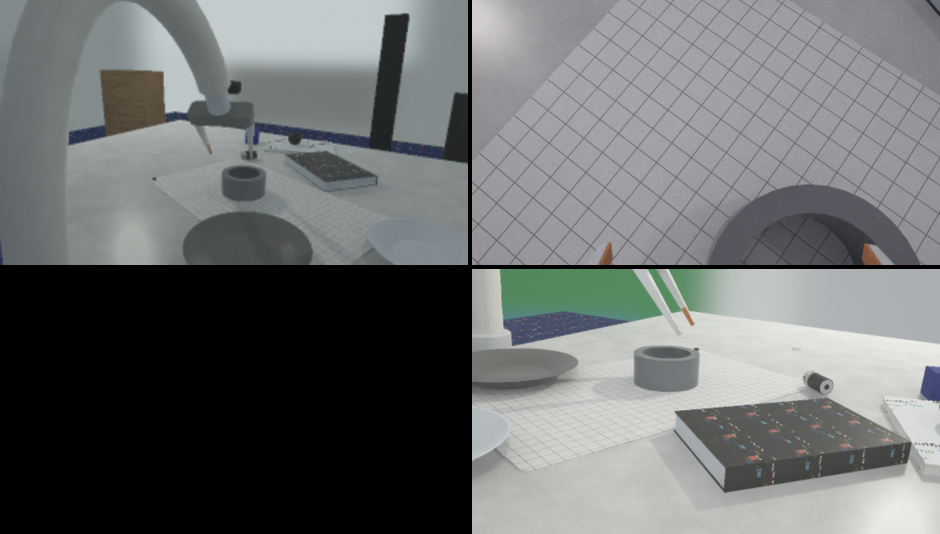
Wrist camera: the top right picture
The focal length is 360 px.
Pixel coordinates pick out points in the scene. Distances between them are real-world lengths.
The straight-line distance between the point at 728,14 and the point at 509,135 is 16.7 centimeters.
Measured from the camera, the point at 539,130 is 23.4 centimeters away.
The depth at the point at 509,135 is 23.4 centimeters.
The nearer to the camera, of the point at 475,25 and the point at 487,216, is the point at 487,216.
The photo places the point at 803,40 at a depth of 24.9 centimeters.
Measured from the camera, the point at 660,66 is 24.5 centimeters away.
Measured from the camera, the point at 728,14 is 25.4 centimeters away.
